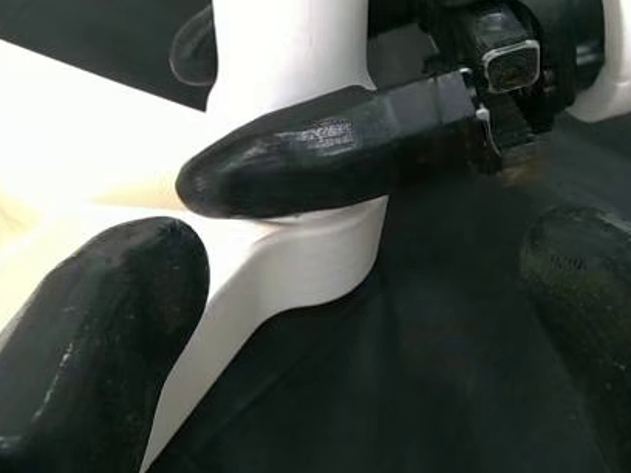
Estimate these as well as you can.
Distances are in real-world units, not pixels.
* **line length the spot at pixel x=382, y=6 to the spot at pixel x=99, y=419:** 0.133m.
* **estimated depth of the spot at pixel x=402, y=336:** 0.207m.
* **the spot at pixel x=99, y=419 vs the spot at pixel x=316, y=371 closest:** The spot at pixel x=99, y=419.
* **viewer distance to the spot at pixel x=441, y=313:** 0.212m.
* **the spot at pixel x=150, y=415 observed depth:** 0.080m.
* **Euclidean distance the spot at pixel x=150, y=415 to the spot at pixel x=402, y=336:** 0.137m.
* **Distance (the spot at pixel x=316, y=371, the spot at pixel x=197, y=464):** 0.044m.
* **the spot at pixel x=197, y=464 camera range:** 0.180m.
